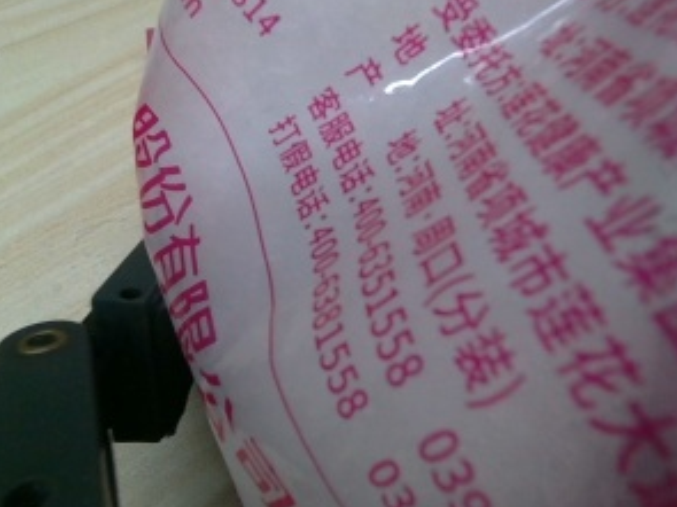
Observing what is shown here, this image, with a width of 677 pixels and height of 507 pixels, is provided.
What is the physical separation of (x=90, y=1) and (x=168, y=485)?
0.142 metres

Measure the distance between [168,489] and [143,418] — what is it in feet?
0.074

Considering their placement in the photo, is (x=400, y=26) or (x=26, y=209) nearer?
(x=400, y=26)

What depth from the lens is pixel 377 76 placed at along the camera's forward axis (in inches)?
2.73

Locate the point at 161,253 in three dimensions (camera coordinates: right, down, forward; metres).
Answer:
(-0.026, 0.000, 0.074)

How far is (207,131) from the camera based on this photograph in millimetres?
73

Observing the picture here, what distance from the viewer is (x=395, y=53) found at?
0.069 m

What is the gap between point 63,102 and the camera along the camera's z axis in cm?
13.2

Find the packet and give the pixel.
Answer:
(528, 258)

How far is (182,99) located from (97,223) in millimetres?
55

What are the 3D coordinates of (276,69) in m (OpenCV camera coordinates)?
(-0.009, -0.027, 0.072)

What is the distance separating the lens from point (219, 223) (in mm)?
71

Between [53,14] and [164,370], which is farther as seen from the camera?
[53,14]

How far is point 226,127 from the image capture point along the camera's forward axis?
0.238 ft

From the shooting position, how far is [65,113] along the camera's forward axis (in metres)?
0.130

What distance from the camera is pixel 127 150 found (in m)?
0.125

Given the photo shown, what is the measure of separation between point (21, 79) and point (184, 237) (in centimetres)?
10.2

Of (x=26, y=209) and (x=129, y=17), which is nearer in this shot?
(x=26, y=209)
